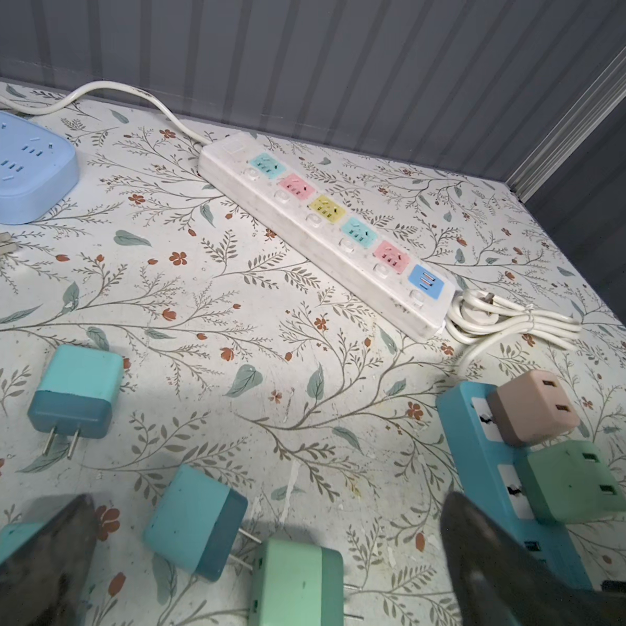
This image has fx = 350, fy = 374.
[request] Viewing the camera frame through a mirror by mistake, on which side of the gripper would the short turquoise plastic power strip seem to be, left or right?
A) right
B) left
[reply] B)
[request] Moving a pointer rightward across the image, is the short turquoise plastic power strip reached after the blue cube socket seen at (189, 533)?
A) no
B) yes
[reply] B)
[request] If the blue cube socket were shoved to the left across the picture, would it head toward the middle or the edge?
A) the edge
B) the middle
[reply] A)
